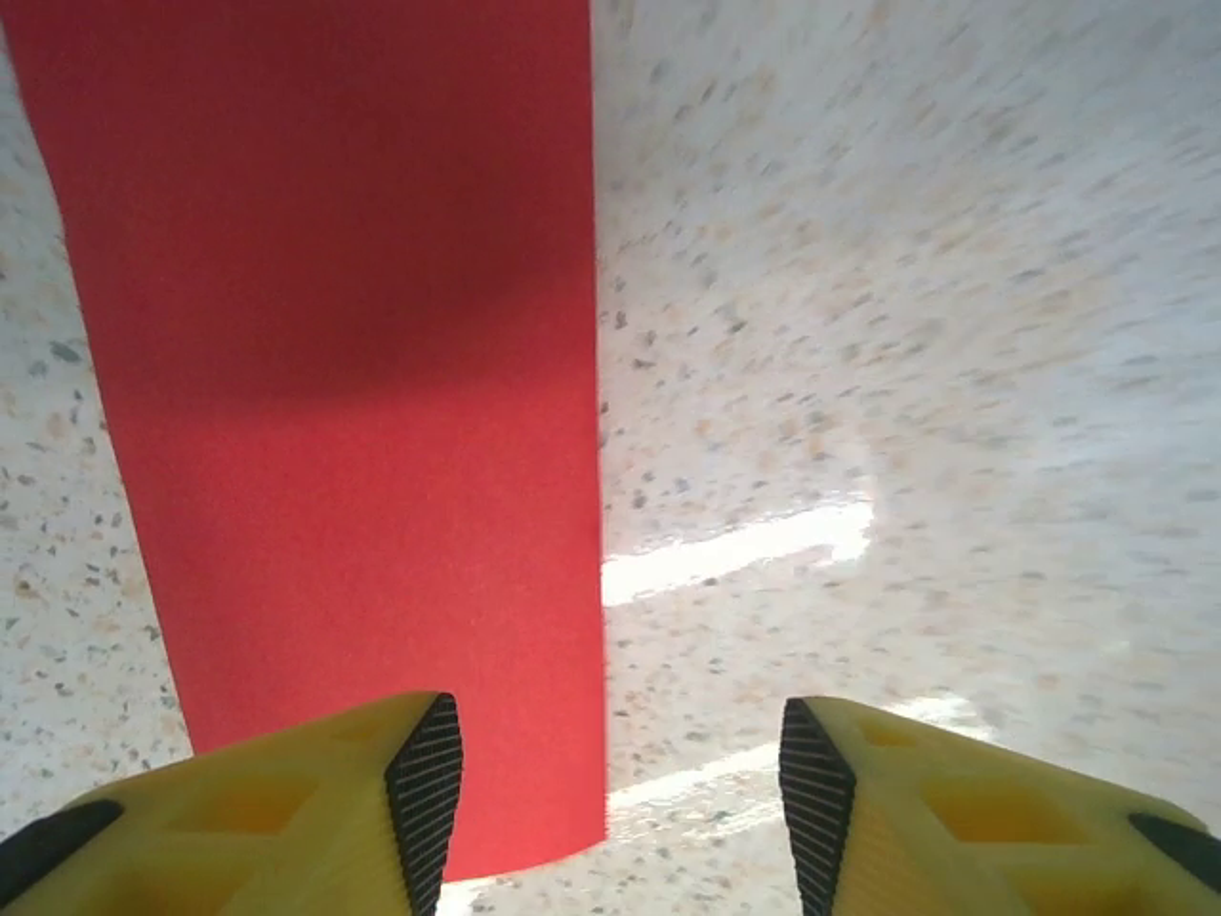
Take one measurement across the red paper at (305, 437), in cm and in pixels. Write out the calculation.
Physical size ~ 9.4 cm
Opposite edges: (115, 441), (593, 431)
Apparent size = sqrt((593 - 115)**2 + (441 - 431)**2) = 478 px
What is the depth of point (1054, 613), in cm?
19.1
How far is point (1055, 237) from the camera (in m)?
0.156
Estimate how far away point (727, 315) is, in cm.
15.2
